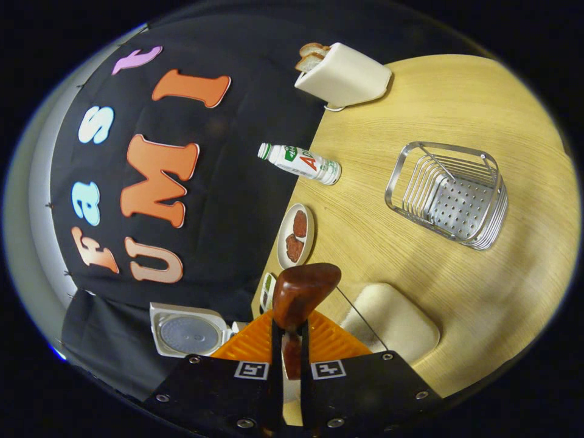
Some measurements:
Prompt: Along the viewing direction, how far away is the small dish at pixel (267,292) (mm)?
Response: Somewhere near 673mm.

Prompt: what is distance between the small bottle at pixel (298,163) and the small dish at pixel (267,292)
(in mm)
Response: That's roughly 534mm.

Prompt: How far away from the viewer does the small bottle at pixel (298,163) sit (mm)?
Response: The small bottle at pixel (298,163) sits about 395mm away.

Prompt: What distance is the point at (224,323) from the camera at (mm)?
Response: I'd say 458mm.

